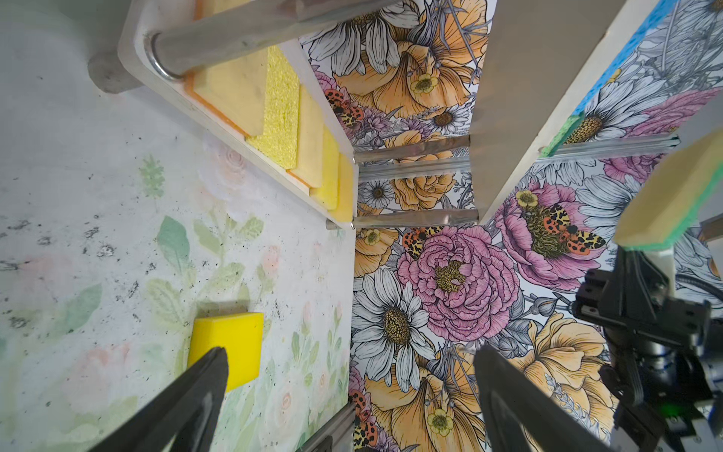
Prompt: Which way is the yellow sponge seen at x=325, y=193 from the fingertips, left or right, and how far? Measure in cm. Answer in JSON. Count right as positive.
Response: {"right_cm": -4.5}

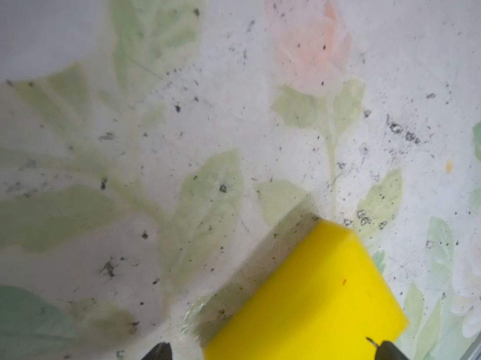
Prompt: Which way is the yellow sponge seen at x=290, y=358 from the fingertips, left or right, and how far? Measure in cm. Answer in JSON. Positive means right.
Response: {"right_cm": 0.6}

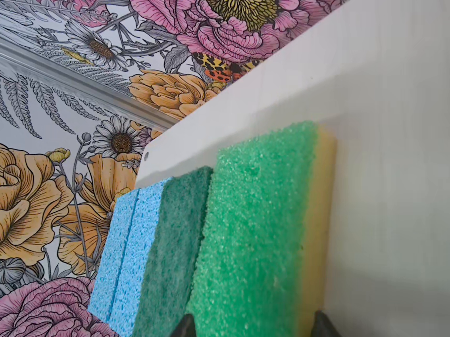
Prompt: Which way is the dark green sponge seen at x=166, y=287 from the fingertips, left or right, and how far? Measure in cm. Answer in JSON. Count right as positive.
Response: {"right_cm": -5.5}

